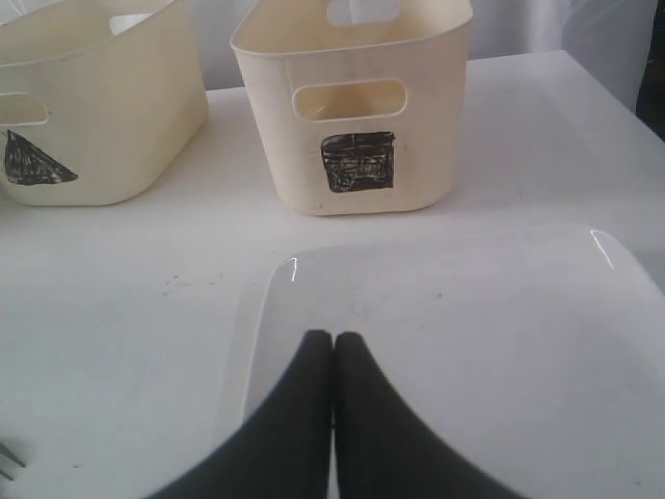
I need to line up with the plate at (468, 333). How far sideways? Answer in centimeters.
9.0 centimeters to the right.
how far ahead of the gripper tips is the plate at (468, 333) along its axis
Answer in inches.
7.2 inches.
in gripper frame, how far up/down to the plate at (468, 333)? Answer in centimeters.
10.7 centimeters down.
